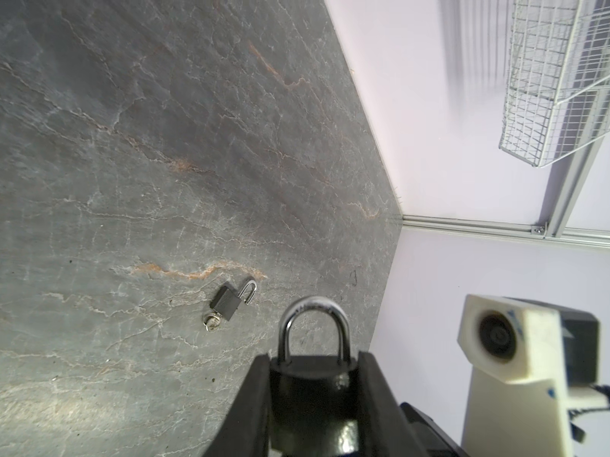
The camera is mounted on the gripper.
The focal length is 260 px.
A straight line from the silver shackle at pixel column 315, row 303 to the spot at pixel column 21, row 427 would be 0.260 m long.
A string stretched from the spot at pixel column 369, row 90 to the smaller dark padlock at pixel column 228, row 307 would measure 0.502 m.
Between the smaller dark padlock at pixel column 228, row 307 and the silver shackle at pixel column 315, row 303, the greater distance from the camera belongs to the smaller dark padlock.
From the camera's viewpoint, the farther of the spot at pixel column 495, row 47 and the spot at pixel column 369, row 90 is the spot at pixel column 369, row 90.
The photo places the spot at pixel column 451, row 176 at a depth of 0.685 m.
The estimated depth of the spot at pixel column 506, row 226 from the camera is 0.753 m.
